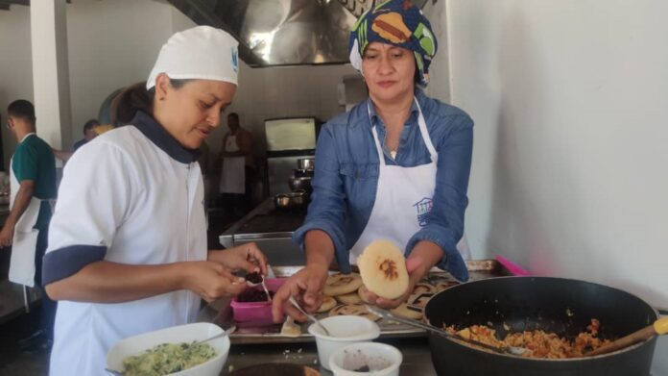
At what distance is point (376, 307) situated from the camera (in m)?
1.09

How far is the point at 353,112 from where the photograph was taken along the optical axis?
5.81 ft

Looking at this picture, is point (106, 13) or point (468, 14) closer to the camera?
point (468, 14)

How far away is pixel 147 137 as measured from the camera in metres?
1.34

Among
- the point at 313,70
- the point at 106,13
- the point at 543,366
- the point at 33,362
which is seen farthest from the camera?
the point at 313,70

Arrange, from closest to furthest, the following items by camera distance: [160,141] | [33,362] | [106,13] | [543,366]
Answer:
[543,366], [160,141], [33,362], [106,13]

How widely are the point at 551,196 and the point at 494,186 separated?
615 mm

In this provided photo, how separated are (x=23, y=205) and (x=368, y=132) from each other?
3311 millimetres

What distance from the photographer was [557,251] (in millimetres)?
1367

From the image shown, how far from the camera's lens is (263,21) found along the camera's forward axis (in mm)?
2768

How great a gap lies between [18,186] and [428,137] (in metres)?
3.61

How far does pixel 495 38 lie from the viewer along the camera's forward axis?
1872mm

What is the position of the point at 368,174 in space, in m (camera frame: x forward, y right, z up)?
(1.71, 0.12, 0.05)

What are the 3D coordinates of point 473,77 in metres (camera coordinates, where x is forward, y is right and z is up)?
(2.25, 0.65, 0.51)

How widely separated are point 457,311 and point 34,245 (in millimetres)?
3952

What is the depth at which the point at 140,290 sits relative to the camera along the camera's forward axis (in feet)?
3.68

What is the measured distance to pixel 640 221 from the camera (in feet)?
3.15

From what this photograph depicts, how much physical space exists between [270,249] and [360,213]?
102 centimetres

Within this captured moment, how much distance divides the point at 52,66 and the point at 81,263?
4.11 metres

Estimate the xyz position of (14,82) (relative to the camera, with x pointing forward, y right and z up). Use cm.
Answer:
(679, -448, 148)

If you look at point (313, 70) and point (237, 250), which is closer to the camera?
point (237, 250)

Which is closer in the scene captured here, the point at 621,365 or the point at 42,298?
the point at 621,365

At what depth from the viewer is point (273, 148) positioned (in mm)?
6879
